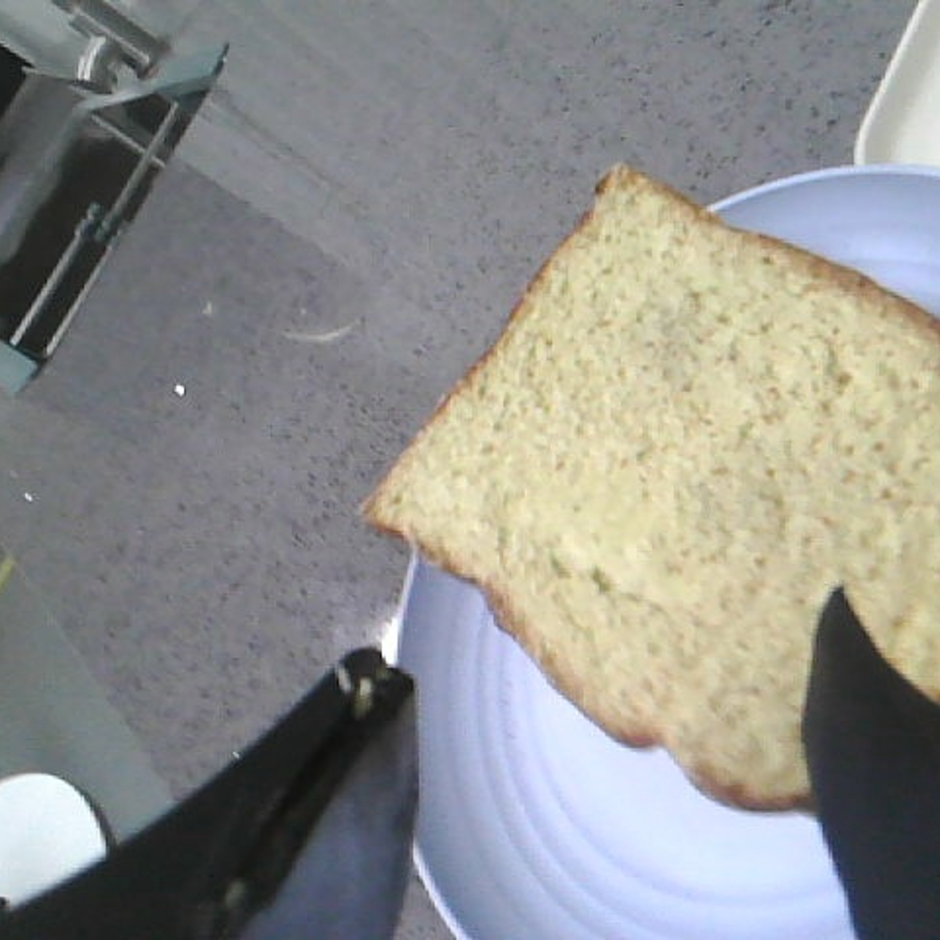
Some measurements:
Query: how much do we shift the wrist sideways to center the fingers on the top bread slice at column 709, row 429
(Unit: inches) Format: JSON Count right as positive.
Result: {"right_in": 1.0}
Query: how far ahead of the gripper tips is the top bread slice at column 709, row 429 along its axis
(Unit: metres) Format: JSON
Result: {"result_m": 0.108}
